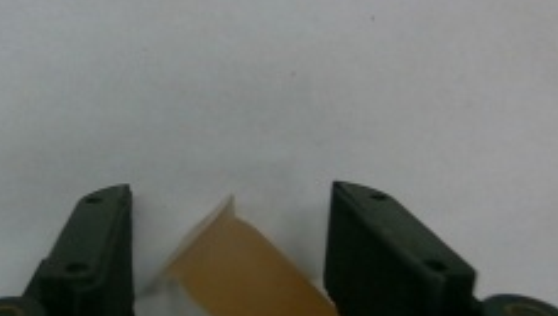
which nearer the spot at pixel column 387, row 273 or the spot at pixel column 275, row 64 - The spot at pixel column 387, row 273
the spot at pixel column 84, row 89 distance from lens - 108 mm
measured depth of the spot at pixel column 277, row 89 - 119 mm
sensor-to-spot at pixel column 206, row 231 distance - 110 mm
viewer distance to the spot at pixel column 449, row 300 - 71 mm
